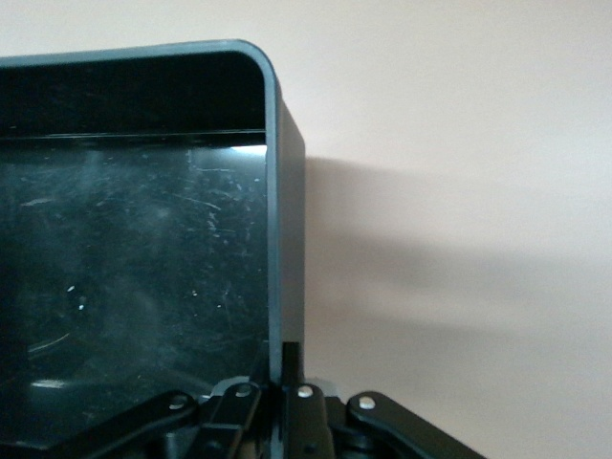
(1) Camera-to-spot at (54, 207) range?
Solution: 0.243 meters.
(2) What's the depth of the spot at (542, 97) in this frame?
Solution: 0.261 meters.
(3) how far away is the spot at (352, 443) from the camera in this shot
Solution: 0.107 meters.
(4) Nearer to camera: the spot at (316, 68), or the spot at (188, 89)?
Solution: The spot at (188, 89).
